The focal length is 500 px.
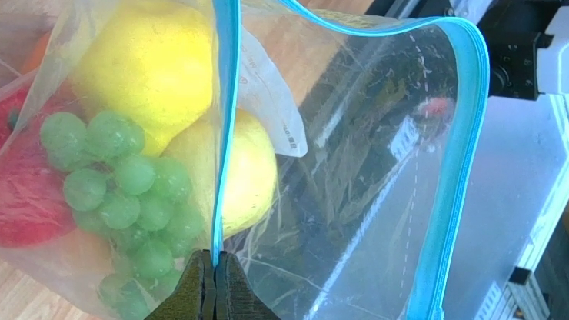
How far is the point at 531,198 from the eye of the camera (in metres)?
0.871

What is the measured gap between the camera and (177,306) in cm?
9.6

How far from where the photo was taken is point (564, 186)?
958mm

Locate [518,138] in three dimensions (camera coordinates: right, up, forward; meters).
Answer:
(0.348, 0.029, 0.806)

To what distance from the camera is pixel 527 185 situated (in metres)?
0.854

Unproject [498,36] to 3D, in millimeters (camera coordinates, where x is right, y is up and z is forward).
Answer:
(177, 102, 454)

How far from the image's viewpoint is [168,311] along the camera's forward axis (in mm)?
93

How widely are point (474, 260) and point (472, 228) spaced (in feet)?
0.177

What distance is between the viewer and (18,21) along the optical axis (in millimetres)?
295

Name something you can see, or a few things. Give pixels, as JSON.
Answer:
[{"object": "yellow fruit", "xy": [147, 60]}, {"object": "yellow pear", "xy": [244, 170]}, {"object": "light-blue zipper", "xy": [229, 80]}]

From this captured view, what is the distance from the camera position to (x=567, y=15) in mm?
442

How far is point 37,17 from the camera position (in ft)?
0.990
